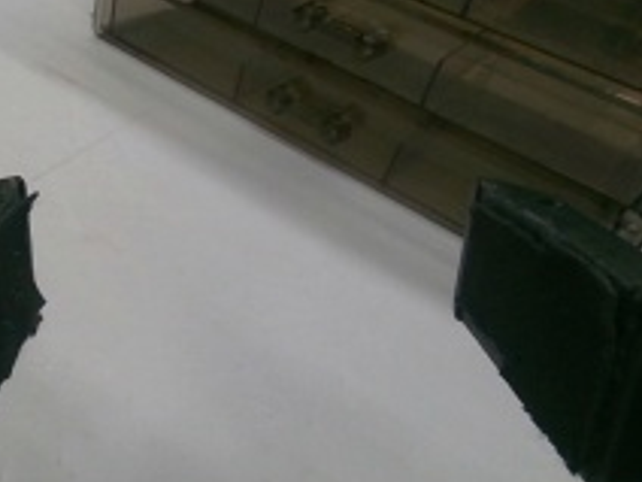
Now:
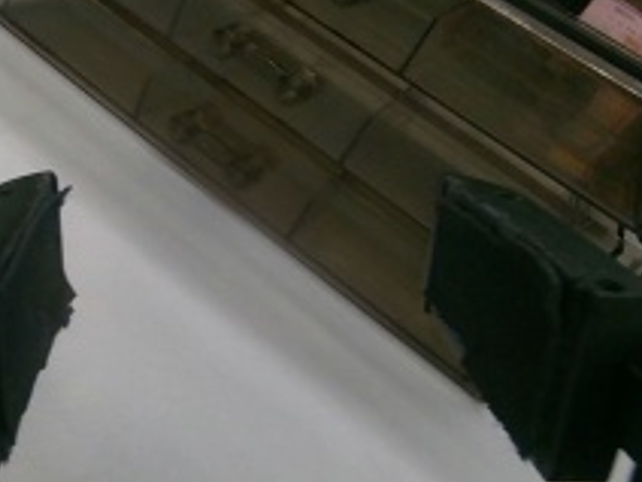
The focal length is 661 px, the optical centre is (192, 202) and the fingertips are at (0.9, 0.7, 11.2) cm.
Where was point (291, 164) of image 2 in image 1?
[378, 116]
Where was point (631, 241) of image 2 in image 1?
out of view
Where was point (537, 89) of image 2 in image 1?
[593, 6]
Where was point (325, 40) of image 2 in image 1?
[393, 1]
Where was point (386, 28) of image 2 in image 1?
out of view
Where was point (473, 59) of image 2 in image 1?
out of view
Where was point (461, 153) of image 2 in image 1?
[538, 78]
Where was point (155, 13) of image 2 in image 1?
[242, 8]
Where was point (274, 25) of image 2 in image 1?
out of view
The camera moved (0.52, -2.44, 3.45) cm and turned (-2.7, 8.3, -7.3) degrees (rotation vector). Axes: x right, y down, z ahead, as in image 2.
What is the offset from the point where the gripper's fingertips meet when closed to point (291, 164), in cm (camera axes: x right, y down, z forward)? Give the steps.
Match in image 1: (378, 116)
Lens distortion: small
Corrected for the turn = (378, 116) rotated by (2.7, -8.3, 7.3) degrees = (290, 105)
Disparity in y = 105 - 164 = -59 px
Pixels from centre = 105 - 202 = -97 px
Depth = (focal length * move down - pixels from centre * move ahead) / disparity = (661 * (-2.44) - (-97) * 3.45) / (-59) = (-1612.84 - (-334.65)) / (-59) = -1278.19 / (-59) = 21.7 cm
Right of the camera = (x - centre x) * depth / focal length = (291 - 192) * 21.7 / 661 = 3.3 cm
Down from the camera = (y - centre y) * depth / focal length = (164 - 202) * 21.7 / 661 = -1.2 cm
Offset = (right, down, depth) - fingertips = (3.3, -1.2, 21.7) - (0.9, 0.7, 11.2) = (2.4, -1.9, 10.5) cm
Between the fingers? no
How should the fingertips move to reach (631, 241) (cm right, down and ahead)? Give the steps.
Match in image 1: out of view, so can't triangulate
Depth: about 17.2 cm
Right of the camera = (x - centre x) * depth / focal length = (631 - 192) * 17.2 / 661 = 11.4 cm
Down from the camera = (y - centre y) * depth / focal length = (241 - 202) * 17.2 / 661 = 1.0 cm
Offset = (right, down, depth) - fingertips = (11.4, 1.0, 17.2) - (0.9, 0.7, 11.2) = (10.5, 0.3, 6.0) cm
Between the fingers? no
